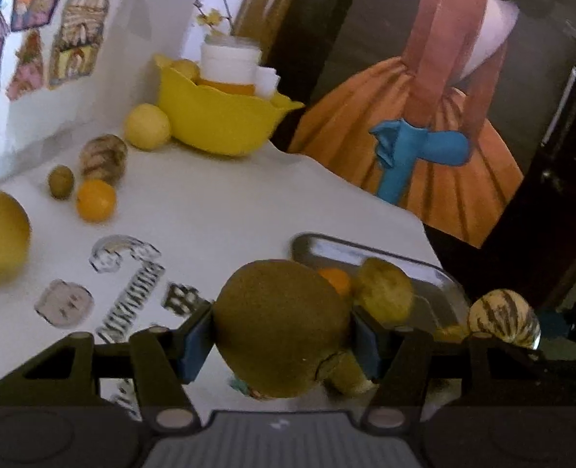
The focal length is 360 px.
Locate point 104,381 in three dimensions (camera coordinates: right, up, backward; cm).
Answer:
(-9.6, -7.8, -16.0)

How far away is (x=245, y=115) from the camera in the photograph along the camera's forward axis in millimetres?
426

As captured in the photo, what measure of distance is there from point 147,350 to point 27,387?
35mm

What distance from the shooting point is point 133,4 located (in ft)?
1.06

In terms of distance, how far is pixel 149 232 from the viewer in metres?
0.29

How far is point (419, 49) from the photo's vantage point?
2.310 feet

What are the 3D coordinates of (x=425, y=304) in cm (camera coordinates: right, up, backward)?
(14.4, -7.4, -35.5)

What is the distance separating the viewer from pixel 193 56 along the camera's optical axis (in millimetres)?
534

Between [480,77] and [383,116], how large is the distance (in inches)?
10.46

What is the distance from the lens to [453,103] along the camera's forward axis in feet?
2.46

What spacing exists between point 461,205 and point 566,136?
14.99 inches

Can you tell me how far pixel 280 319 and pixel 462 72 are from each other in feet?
2.71

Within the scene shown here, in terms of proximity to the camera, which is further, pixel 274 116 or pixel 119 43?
pixel 274 116

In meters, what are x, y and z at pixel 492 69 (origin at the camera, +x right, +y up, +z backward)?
(0.493, 0.390, -0.697)

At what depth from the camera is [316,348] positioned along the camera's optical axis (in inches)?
4.76

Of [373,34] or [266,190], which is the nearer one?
[266,190]

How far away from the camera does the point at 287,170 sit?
546 mm

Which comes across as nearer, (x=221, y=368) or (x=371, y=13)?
(x=221, y=368)

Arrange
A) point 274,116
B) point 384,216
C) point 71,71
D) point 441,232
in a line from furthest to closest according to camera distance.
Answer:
1. point 441,232
2. point 384,216
3. point 274,116
4. point 71,71

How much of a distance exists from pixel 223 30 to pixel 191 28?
2.87 inches

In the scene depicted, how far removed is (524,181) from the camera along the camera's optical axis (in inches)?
31.93

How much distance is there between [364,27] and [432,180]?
404mm

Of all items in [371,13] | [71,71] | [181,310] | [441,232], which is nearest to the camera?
[181,310]
